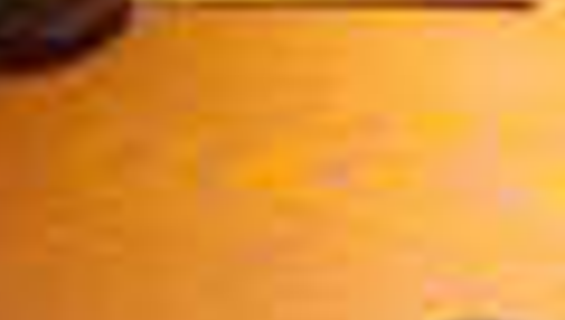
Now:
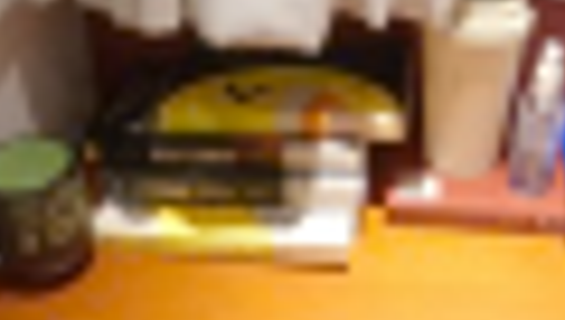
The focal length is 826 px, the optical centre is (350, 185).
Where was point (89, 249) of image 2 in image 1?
[122, 3]
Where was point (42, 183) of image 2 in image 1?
out of view
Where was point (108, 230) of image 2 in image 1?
out of view
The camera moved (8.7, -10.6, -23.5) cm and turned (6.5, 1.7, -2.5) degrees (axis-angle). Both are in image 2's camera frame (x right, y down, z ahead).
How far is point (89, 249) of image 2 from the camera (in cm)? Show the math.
Same point in image 1: (122, 3)
Lens distortion: too large to triangulate
Estimated depth: about 64.3 cm
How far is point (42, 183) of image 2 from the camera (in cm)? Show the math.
Same point in image 1: out of view, so can't triangulate
Estimated depth: about 57.7 cm
